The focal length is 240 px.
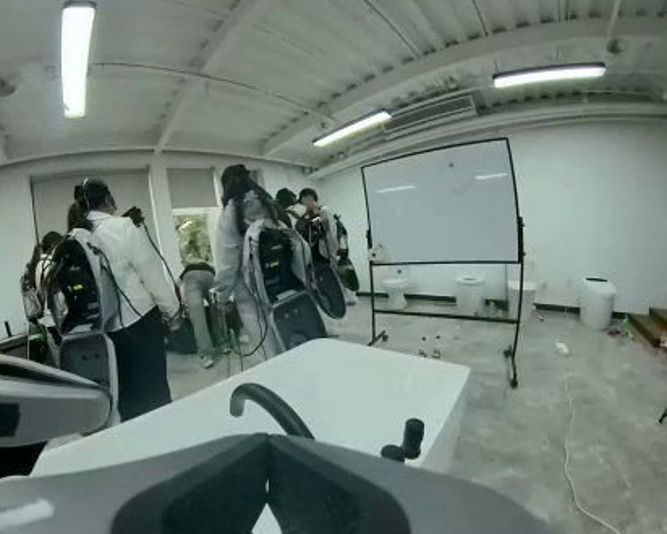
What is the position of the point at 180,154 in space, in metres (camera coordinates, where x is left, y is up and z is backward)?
(2.061, 1.719, -3.007)

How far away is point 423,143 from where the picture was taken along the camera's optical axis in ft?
11.798

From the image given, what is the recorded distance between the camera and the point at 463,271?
3.357 m

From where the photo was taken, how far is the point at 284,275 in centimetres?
131.8

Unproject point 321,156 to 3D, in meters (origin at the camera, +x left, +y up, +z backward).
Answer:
(0.172, 2.132, -4.706)

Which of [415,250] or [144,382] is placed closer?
[144,382]

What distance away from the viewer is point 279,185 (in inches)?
168.29

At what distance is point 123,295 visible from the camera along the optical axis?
0.708 meters

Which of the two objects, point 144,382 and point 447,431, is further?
point 144,382

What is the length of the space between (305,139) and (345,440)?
421.6 cm

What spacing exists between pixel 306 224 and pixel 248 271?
77.8cm

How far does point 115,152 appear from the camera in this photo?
7.630ft

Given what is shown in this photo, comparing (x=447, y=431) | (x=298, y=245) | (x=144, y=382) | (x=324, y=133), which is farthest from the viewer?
(x=324, y=133)

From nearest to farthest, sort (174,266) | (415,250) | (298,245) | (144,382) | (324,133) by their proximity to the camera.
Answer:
(144,382)
(298,245)
(415,250)
(174,266)
(324,133)

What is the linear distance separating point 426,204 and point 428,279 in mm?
1960

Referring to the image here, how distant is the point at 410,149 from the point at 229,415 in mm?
4146

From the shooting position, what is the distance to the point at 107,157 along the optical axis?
2.247 meters

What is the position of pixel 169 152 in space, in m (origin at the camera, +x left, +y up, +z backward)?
(2.169, 1.723, -2.882)

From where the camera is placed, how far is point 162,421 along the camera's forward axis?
1.713ft

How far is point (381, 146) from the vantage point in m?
3.831

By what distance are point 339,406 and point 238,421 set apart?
300 mm

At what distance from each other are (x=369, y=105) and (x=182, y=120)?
232.4 cm

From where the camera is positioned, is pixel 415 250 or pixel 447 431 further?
pixel 415 250
